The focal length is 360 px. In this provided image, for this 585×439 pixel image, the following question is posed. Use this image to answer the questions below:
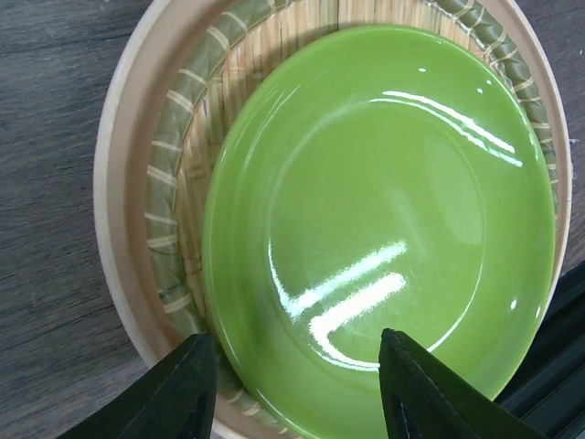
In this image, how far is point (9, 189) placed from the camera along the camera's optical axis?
0.363 feet

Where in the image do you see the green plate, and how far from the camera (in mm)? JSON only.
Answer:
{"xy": [384, 202], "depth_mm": 138}

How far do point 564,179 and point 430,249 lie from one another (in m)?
0.080

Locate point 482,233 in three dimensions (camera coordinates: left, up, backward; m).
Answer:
(-0.082, -0.005, -0.156)

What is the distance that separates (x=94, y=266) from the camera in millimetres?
121

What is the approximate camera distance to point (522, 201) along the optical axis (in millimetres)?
156

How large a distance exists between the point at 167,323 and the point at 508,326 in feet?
0.465

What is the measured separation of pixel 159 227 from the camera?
0.336 feet

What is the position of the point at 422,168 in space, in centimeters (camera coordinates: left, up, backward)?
(-5.0, 2.1, -14.2)

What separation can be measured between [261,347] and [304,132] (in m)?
0.073

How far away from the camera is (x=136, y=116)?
3.79 inches

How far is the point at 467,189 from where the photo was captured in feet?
0.496

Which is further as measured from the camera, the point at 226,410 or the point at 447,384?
the point at 226,410

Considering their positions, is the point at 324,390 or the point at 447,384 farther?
the point at 324,390

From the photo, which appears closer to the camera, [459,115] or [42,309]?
[42,309]

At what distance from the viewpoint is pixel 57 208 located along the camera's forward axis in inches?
4.56

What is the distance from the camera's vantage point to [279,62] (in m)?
0.116

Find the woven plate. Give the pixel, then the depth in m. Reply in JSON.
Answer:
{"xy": [184, 165], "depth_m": 0.104}

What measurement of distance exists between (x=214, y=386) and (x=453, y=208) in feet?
0.378
